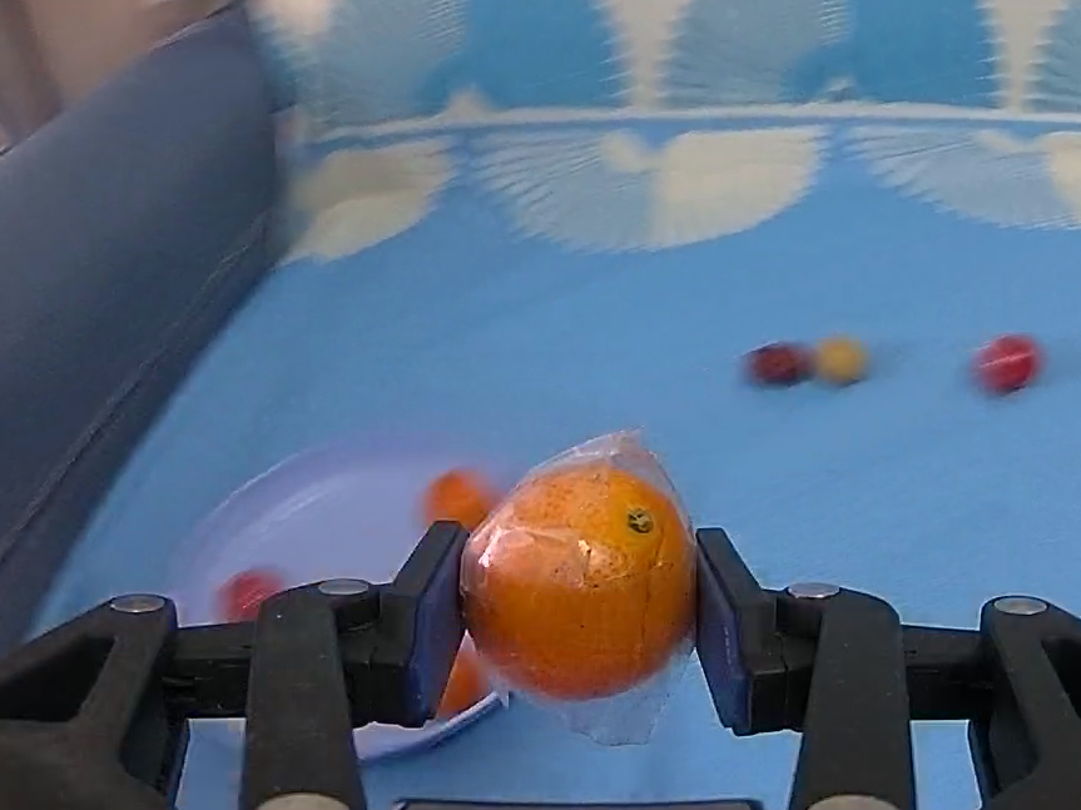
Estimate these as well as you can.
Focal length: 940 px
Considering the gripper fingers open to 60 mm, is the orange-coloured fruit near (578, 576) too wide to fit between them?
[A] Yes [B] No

[B]

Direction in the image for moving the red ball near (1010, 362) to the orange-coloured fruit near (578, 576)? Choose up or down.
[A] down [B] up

[A]

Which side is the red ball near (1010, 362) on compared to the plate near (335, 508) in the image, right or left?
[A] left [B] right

[B]

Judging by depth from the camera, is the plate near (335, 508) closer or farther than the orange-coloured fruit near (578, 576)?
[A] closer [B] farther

[B]

